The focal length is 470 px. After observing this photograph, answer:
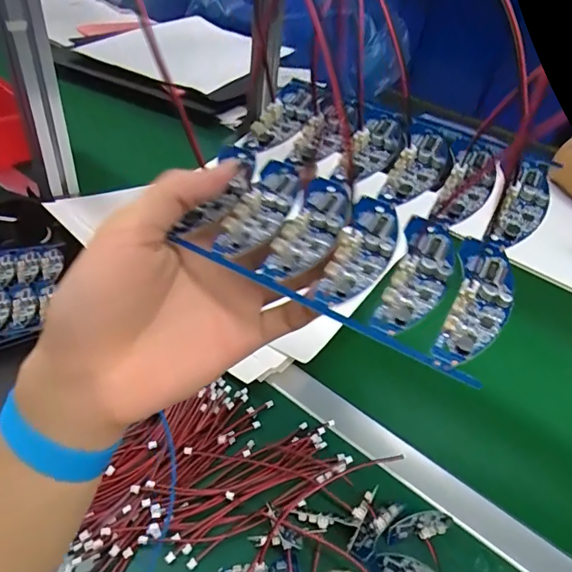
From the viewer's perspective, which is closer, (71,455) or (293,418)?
(71,455)

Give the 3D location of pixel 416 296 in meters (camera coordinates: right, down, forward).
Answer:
(0.056, 0.005, 0.202)

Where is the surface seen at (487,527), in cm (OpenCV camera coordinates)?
(19.2, 23.1, 45.0)

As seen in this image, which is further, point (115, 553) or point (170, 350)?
point (115, 553)

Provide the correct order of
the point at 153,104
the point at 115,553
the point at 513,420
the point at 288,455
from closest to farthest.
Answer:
the point at 115,553, the point at 288,455, the point at 513,420, the point at 153,104

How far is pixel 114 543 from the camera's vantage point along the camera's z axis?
1.269 feet

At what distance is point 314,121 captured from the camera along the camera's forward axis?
0.836 feet

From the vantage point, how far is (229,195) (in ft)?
0.78

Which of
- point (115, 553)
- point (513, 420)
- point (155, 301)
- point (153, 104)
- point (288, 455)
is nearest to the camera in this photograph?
point (155, 301)

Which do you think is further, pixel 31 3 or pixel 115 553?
pixel 31 3

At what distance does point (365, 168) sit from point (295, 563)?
328 mm

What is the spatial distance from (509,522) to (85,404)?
419 millimetres

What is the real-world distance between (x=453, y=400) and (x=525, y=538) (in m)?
0.24

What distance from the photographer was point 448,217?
0.728ft

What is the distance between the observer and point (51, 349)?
0.685ft

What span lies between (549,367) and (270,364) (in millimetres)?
405

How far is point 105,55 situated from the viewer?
1.09 meters

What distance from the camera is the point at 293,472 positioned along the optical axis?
44.6 centimetres

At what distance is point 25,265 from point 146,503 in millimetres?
332

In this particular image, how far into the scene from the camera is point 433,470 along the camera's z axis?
478 millimetres

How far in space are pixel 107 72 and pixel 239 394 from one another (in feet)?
2.94

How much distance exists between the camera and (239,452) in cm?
46.1

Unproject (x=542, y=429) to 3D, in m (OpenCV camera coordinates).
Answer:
(0.354, 0.198, 0.651)
